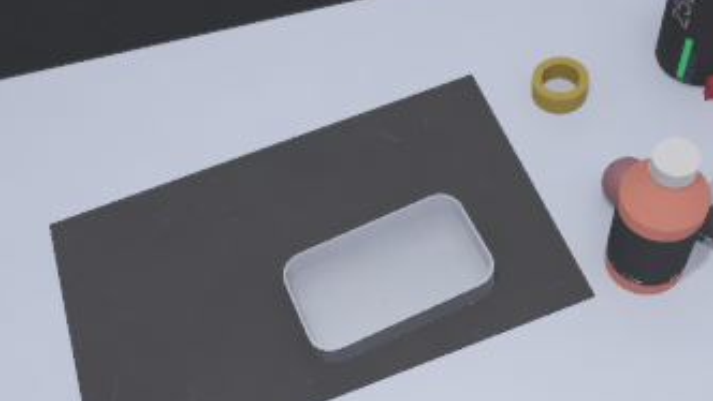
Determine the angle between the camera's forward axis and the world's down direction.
About 34 degrees.
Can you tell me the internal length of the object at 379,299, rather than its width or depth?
About 0.14 meters.
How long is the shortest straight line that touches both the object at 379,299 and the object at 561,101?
About 0.13 meters.
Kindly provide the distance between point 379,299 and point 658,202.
About 0.22 meters.
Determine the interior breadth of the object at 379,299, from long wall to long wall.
About 0.08 meters.
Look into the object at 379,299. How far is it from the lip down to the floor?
About 0.02 meters.
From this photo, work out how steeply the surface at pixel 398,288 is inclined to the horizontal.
About 0 degrees.
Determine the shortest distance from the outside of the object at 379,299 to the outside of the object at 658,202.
About 0.09 meters.
